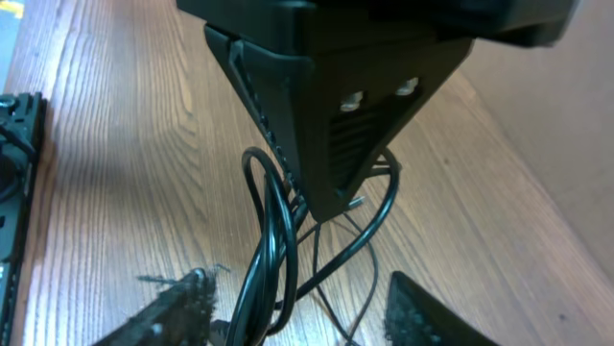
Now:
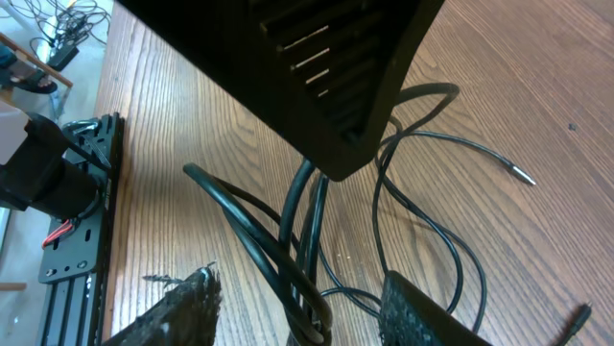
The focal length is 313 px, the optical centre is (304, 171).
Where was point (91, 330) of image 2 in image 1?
[1, 322]
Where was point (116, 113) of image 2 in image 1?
[38, 94]
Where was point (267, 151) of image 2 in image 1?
[207, 153]
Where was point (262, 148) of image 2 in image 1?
[202, 150]
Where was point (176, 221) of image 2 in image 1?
[107, 213]
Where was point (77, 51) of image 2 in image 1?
out of view
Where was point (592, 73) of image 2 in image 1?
[462, 124]
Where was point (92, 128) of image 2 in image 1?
[6, 105]
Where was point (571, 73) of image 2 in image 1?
[449, 122]
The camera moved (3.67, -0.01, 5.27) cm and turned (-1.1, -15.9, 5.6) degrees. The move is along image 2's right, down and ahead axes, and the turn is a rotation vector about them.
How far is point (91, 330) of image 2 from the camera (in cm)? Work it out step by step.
In image 1: (1, 322)
Lens distortion: small
Corrected for the turn = (1, 322) rotated by (1.1, 15.9, -5.6) degrees = (150, 308)
Disparity in x = 150 - 91 = 59 px
Pixels from centre = 150 - 304 = -154 px
Depth = (focal length × move right - pixels from centre × move ahead) / disparity = (313 × 3.67 - (-154) × 5.27) / 59 = (1148.71 - (-811.58)) / 59 = 1960.29 / 59 = 33.2 cm
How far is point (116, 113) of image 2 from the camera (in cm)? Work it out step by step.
In image 1: (38, 94)
Lens distortion: small
Corrected for the turn = (38, 94) rotated by (1.1, 15.9, -5.6) degrees = (156, 119)
Disparity in x = 156 - 116 = 40 px
Pixels from centre = 156 - 304 = -148 px
Depth = (focal length × move right - pixels from centre × move ahead) / disparity = (313 × 3.67 - (-148) × 5.27) / 40 = (1148.71 - (-779.96)) / 40 = 1928.67 / 40 = 48.2 cm
